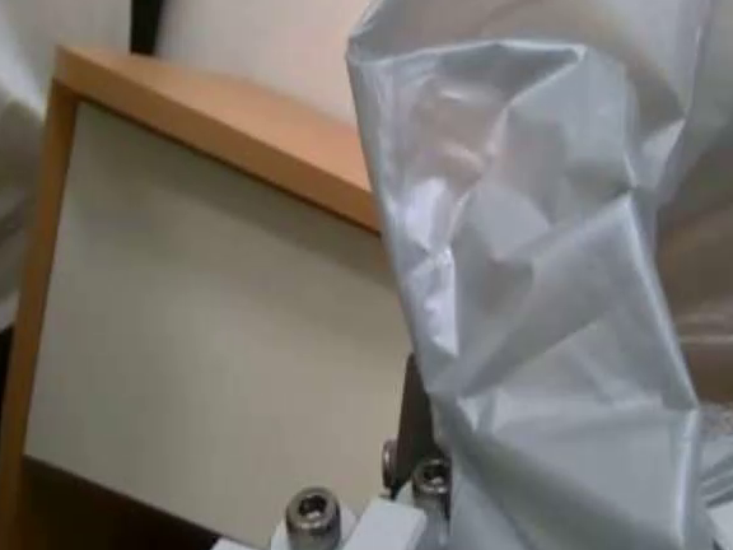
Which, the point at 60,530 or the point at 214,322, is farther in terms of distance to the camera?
the point at 60,530

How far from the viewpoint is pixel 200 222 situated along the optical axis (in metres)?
0.326

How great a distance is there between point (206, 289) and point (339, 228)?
0.238ft

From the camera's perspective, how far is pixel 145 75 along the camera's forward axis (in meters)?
0.334

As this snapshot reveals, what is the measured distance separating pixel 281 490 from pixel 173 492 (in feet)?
0.195

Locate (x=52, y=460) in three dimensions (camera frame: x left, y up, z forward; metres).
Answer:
(0.167, -0.075, 0.358)

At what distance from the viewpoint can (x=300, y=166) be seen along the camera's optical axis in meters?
0.298

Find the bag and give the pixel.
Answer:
[570,437]

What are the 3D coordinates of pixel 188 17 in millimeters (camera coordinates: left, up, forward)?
(167, 184, 638)

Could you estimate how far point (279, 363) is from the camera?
1.087 feet

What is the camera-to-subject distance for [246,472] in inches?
13.51

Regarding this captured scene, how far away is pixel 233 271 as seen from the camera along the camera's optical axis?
32.7cm

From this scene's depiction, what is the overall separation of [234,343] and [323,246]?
6.1cm

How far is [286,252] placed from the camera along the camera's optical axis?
321 millimetres

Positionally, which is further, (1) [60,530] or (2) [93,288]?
(1) [60,530]

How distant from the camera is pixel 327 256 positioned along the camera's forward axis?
1.045ft

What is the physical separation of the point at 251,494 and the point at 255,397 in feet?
0.137

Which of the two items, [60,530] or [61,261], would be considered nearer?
[61,261]
